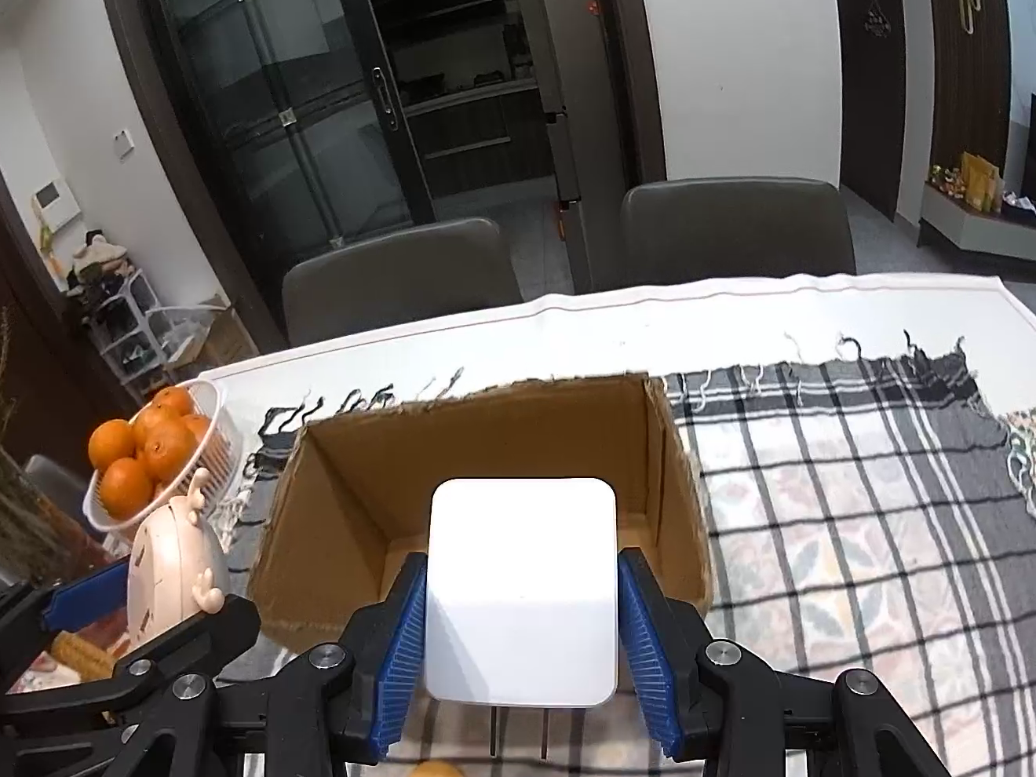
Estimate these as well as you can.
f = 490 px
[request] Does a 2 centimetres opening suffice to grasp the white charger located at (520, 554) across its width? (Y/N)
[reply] N.
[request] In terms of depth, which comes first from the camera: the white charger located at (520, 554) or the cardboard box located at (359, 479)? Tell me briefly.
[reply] Going with the white charger.
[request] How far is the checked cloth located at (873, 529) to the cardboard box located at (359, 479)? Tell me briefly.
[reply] Looks like 41.2 centimetres.
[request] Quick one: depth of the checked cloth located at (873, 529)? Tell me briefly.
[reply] Depth: 31.5 centimetres.
